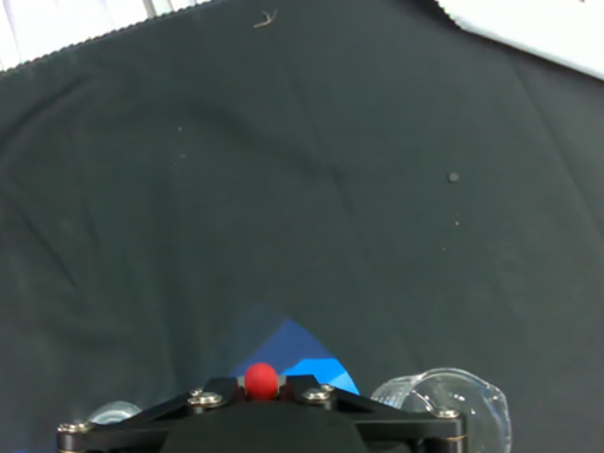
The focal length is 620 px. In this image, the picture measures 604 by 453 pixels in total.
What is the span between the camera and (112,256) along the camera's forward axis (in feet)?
1.67

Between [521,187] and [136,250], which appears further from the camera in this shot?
[521,187]

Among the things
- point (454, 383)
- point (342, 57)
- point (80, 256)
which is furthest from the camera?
point (342, 57)

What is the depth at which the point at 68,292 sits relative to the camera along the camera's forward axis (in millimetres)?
495

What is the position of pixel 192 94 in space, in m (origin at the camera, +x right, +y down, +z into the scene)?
(-0.098, -0.119, 0.558)

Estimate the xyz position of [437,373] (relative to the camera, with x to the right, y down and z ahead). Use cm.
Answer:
(9.2, 10.1, 43.4)

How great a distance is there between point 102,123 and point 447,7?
13.43 inches

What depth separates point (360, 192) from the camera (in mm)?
561

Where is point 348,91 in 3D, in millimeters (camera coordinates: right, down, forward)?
(44, -125, 585)

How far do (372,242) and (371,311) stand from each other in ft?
0.20

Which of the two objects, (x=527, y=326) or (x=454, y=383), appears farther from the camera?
(x=527, y=326)

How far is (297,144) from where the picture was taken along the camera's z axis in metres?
0.56

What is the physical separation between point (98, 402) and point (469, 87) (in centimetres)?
43.5

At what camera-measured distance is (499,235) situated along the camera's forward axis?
22.55 inches

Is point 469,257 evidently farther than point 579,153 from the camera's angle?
No

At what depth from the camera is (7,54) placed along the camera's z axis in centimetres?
53.8

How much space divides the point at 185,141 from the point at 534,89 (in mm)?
339

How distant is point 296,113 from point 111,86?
167 millimetres

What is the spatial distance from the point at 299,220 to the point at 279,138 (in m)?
0.08

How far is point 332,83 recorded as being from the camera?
0.58 m

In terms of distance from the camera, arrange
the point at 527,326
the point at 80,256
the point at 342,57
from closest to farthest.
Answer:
the point at 80,256, the point at 527,326, the point at 342,57

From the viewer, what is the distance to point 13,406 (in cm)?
46.6

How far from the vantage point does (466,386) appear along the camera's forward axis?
0.44 metres
